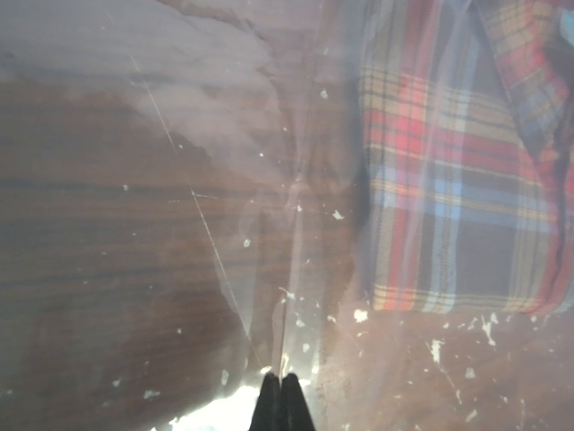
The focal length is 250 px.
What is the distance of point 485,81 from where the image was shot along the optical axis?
163mm

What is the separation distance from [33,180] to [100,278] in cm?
4.3

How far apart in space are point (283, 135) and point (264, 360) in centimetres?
10.8

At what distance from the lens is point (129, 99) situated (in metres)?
0.110

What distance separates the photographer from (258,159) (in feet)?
0.428

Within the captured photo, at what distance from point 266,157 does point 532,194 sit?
0.176 m

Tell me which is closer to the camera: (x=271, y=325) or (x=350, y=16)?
(x=271, y=325)

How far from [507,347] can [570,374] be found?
0.107 m

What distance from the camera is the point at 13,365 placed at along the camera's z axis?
3.38 inches

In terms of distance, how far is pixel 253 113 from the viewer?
0.131 metres

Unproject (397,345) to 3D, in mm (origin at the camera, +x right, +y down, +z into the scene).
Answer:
(69, 77, 158)

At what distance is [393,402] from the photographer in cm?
15.3

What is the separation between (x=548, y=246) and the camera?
17.5 centimetres

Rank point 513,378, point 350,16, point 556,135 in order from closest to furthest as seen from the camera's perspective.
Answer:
point 350,16
point 556,135
point 513,378

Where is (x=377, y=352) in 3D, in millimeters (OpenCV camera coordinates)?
(55, 78, 151)

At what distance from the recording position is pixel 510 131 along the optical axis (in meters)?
0.169

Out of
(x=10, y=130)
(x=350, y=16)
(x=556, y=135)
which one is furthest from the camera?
(x=556, y=135)

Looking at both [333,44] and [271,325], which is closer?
[271,325]

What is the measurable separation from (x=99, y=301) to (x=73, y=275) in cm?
1.4

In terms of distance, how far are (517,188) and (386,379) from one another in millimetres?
140

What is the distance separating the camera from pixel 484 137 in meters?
0.161

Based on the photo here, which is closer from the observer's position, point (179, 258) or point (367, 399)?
point (179, 258)

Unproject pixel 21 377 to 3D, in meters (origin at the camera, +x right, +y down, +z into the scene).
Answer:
(-0.099, 0.056, 0.086)
